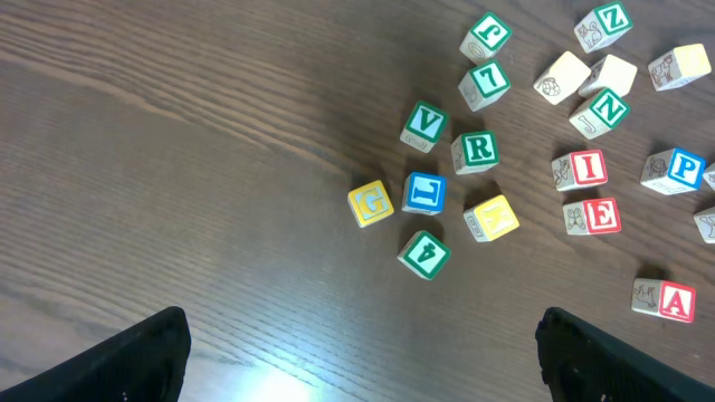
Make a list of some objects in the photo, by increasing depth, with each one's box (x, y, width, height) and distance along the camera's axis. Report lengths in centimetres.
plain wooden block: [398, 231, 53, 49], 29.6 cm
plain wooden block: [631, 278, 66, 45], 29.9 cm
yellow letter block: [347, 180, 47, 48], 29.9 cm
plain wooden block: [464, 195, 55, 47], 30.2 cm
plain wooden block: [401, 172, 46, 44], 30.3 cm
plain wooden block: [563, 198, 58, 38], 30.6 cm
plain wooden block: [451, 132, 48, 42], 31.1 cm
plain wooden block: [400, 100, 49, 53], 31.1 cm
plain wooden block: [552, 150, 56, 41], 31.2 cm
plain wooden block: [640, 149, 66, 46], 31.6 cm
plain wooden block: [458, 60, 53, 52], 32.0 cm
plain wooden block: [569, 88, 61, 52], 32.1 cm
plain wooden block: [533, 51, 58, 54], 32.3 cm
plain wooden block: [578, 55, 60, 43], 32.7 cm
plain wooden block: [459, 12, 53, 53], 32.7 cm
plain wooden block: [648, 44, 64, 48], 33.1 cm
plain wooden block: [574, 1, 58, 53], 33.3 cm

